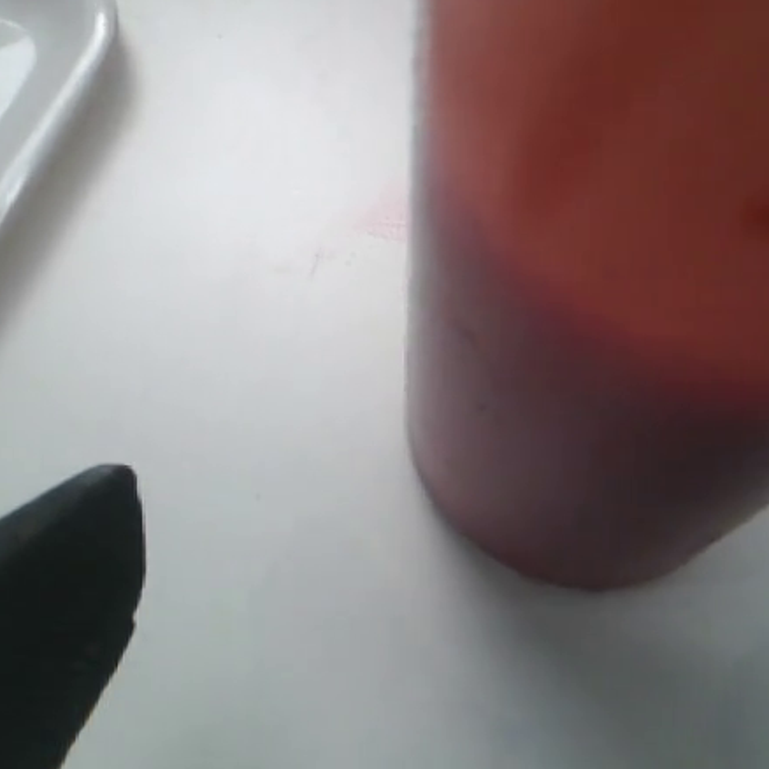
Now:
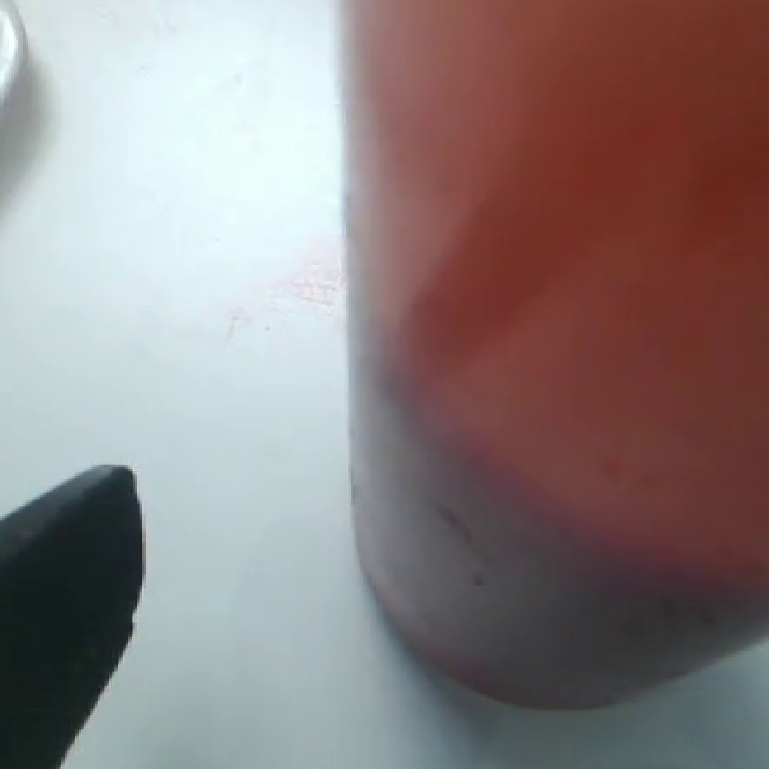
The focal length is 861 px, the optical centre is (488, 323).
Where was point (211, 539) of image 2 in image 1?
[311, 448]
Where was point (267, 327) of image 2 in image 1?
[349, 262]
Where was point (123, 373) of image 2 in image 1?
[222, 304]
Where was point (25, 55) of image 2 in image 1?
[116, 29]
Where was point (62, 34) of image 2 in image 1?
[147, 10]
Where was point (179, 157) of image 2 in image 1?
[260, 115]
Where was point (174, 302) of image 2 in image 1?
[263, 242]
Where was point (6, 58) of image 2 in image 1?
[99, 28]
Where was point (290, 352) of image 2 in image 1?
[371, 283]
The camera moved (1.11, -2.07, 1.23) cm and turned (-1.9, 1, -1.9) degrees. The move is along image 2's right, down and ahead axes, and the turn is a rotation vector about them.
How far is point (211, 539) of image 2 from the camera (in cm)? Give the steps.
Match in image 1: (311, 448)
Lens distortion: small
Corrected for the turn = (311, 448) rotated by (1.9, -1, 1.9) degrees = (292, 413)
Shift in y = 413 - 539 = -126 px
Pixels from centre = 413 - 323 = 90 px
Depth = (focal length * move down - pixels from centre * move ahead) / shift = (861 * (-2.07) - 90 * 1.23) / (-126) = (-1782.27 - 110.7) / (-126) = -1892.97 / (-126) = 15.0 cm
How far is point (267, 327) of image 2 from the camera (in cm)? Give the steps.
Match in image 1: (349, 262)
Lens distortion: small
Corrected for the turn = (349, 262) rotated by (1.9, -1, 1.9) degrees = (336, 228)
Shift in y = 228 - 327 = -99 px
Pixels from centre = 228 - 323 = -95 px
Depth = (focal length * move down - pixels from centre * move ahead) / shift = (861 * (-2.07) - (-95) * 1.23) / (-99) = (-1782.27 - (-116.85)) / (-99) = -1665.42 / (-99) = 16.8 cm
